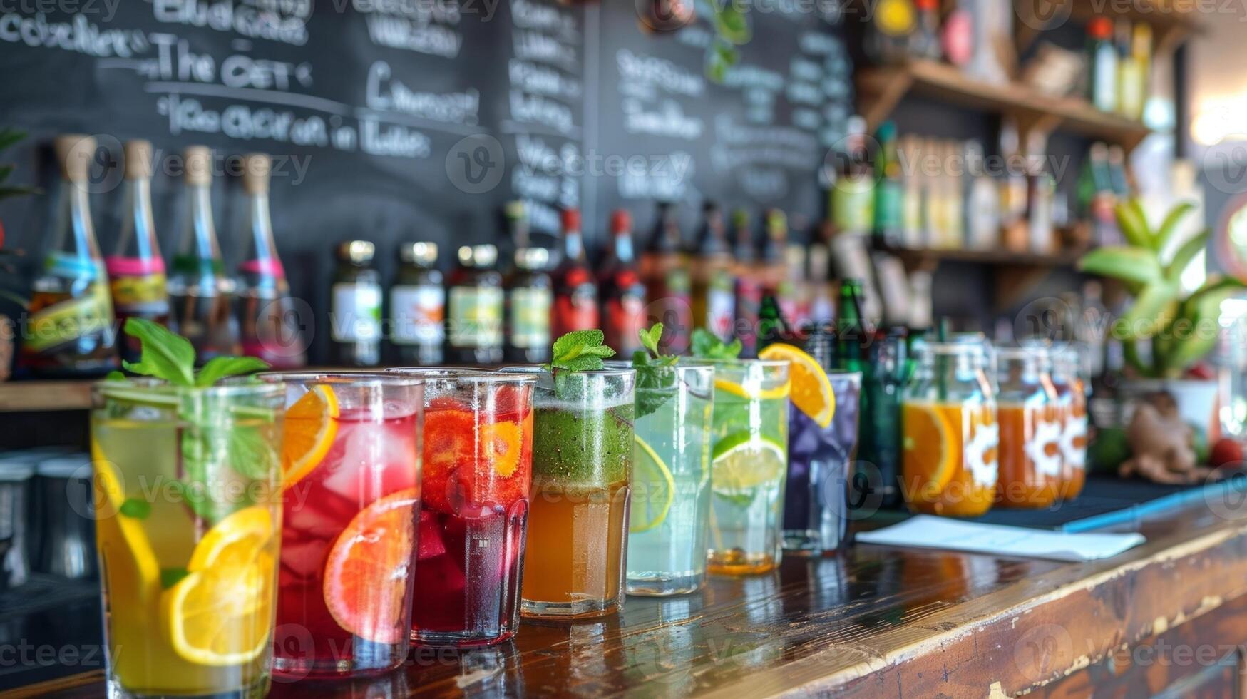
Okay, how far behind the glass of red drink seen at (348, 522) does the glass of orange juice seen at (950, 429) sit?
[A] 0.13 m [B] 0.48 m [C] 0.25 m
B
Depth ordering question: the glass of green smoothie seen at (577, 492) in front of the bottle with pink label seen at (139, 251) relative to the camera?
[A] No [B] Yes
B
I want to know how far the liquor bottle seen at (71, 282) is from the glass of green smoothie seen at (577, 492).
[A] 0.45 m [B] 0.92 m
B
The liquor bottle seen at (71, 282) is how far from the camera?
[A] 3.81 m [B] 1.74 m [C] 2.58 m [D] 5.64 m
B
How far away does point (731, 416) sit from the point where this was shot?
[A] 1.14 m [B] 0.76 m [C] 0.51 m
A
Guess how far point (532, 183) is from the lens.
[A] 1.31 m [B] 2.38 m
B
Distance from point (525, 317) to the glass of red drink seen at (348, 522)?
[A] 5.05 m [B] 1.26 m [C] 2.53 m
B
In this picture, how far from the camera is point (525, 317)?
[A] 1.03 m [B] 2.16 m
B
